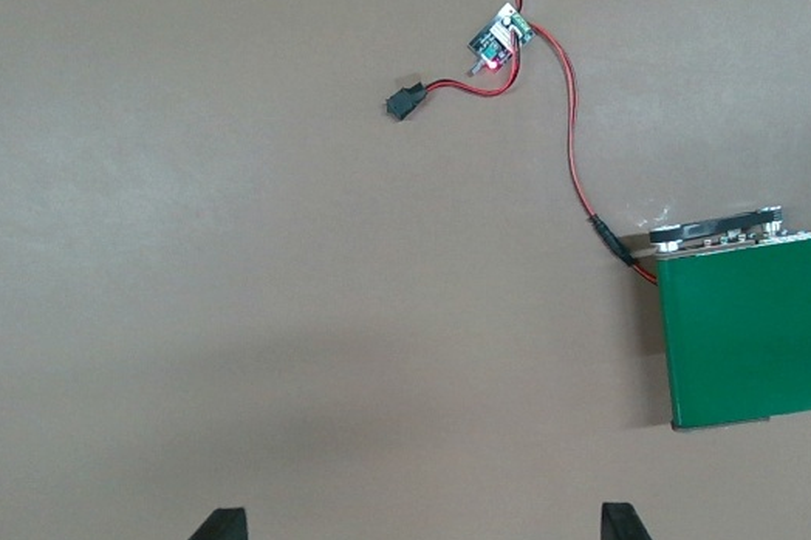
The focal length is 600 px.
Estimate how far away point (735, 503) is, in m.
0.599
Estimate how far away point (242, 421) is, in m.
0.601
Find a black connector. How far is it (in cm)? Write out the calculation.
Location: (401, 104)
Edge pixels: (391, 114), (420, 84)
Apparent size = √((420 - 391)² + (114 - 84)²) = 42 px
Actual size ≈ 3.8 cm
Distance = focal length × actual size / apparent size = 600 × 3.8 / 42 = 54.3 cm
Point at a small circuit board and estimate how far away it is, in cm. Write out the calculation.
Location: (489, 45)
Edge pixels: (474, 65), (522, 17)
Apparent size = √((522 - 474)² + (65 - 17)²) = 68 px
Actual size ≈ 5.9 cm
Distance = focal length × actual size / apparent size = 600 × 5.9 / 68 = 52.1 cm
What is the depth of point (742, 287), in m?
0.498
